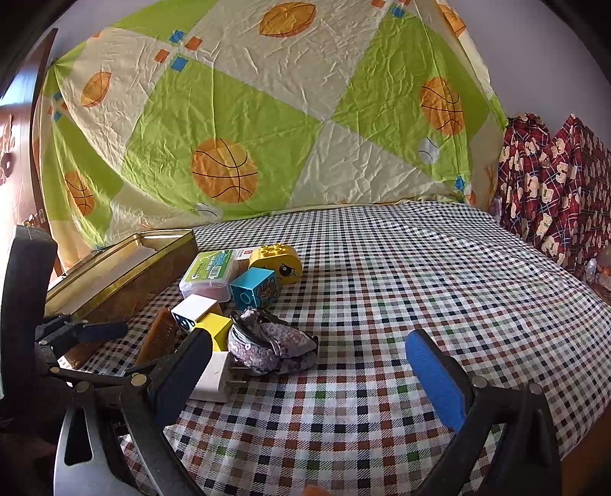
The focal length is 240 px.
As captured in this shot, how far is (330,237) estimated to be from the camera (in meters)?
0.382

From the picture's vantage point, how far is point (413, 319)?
190mm

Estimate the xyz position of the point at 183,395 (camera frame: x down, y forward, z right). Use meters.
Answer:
(0.051, 0.070, -0.048)

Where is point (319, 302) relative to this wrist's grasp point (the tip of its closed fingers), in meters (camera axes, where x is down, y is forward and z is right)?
(0.003, 0.102, 0.010)

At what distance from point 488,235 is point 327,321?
13.91 inches

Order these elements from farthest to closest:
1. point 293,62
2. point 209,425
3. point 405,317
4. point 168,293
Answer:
1. point 293,62
2. point 168,293
3. point 405,317
4. point 209,425

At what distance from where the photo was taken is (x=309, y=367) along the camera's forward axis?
0.156 metres

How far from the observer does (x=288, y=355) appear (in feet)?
0.475

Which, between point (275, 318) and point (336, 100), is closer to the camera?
point (275, 318)

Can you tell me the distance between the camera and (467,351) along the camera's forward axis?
145 mm

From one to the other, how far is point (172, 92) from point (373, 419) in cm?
65.4

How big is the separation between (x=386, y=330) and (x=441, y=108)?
1.799 ft

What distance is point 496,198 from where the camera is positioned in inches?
20.17

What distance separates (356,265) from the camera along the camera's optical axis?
0.962 ft

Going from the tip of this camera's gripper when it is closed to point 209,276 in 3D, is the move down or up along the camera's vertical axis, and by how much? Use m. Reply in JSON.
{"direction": "up", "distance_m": 0.023}

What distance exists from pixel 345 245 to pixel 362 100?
34.2 centimetres

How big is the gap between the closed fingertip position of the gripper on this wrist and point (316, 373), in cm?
4.9

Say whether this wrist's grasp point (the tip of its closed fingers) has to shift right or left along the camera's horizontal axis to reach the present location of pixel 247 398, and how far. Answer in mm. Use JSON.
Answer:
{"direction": "left", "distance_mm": 42}

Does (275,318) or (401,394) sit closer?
(401,394)

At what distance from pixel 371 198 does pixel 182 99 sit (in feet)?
1.657

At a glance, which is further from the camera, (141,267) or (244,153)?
(244,153)

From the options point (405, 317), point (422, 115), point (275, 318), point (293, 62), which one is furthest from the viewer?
point (422, 115)

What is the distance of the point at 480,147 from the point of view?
1.528 ft

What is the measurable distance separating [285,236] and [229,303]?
7.88 inches

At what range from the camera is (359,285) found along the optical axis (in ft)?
0.829

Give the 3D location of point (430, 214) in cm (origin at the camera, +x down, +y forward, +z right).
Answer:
(-10.1, 43.3, 25.2)

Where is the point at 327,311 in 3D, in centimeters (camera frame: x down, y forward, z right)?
(4.6, 21.8, 1.8)
